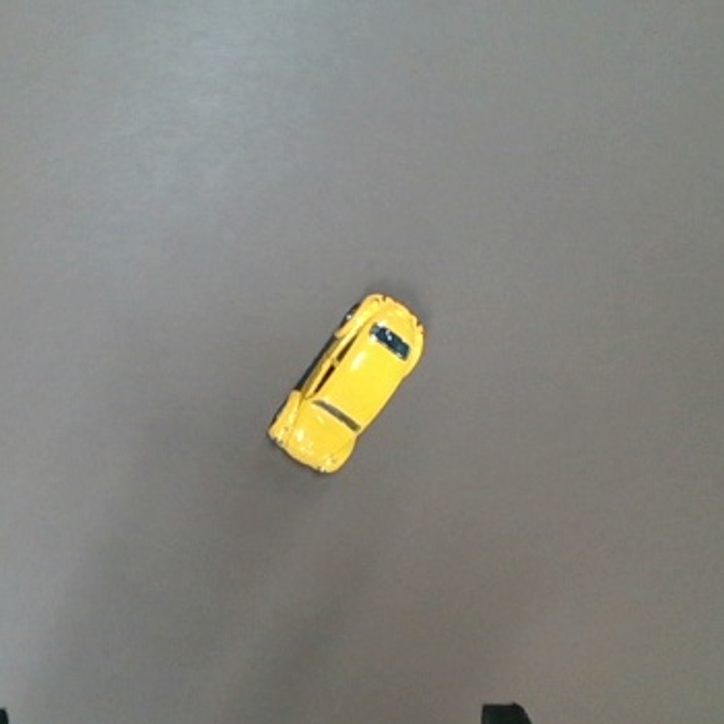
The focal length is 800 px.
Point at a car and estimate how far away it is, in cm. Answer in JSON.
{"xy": [368, 357], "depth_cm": 44.2}
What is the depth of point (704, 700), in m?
0.56
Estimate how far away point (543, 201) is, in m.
0.46
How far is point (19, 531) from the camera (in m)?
0.48
